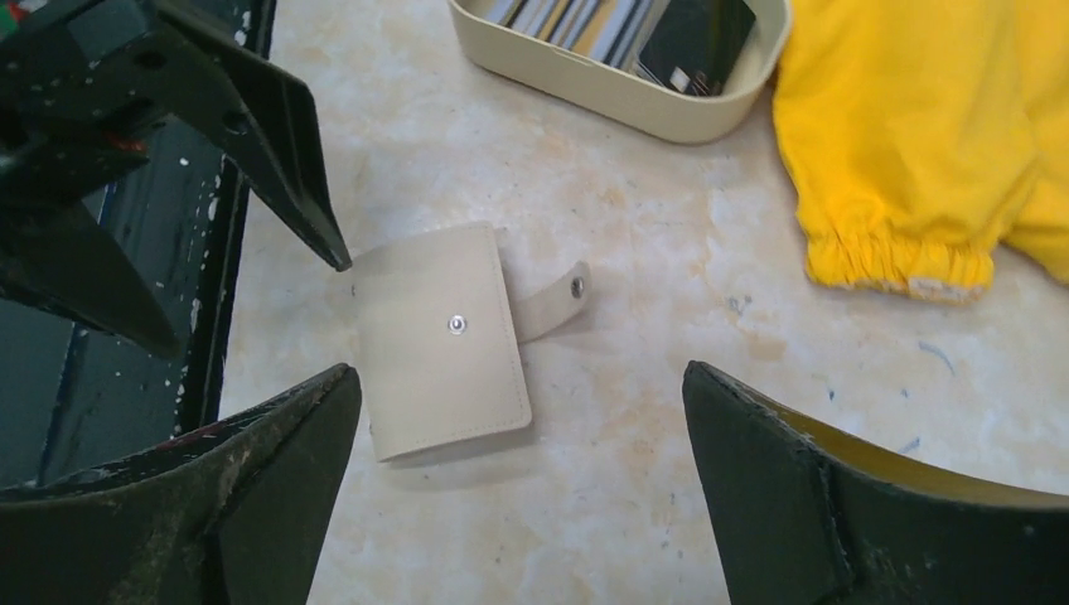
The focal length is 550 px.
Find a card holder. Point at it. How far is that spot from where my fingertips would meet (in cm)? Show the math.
Where the fingertips would meet: at (520, 381), depth ≈ 14.9 cm
Card holder: at (443, 328), depth ≈ 25.3 cm
Ahead = object depth - fingertip depth = 25.3 - 14.9 = 10.4 cm
Right of the fingertips ≈ -3.9 cm
Down from the fingertips ≈ -1.0 cm
Distance = sqrt(ahead^2 + right^2 + down^2) = sqrt(10.4^2 + (-3.9)^2 + (-1.0)^2) = 11.2 cm
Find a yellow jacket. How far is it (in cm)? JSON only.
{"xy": [922, 101], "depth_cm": 25.7}
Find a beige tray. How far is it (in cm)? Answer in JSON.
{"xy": [681, 119], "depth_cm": 28.7}
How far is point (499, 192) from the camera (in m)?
0.308
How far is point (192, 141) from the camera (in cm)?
32.5
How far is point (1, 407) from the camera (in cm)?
27.0
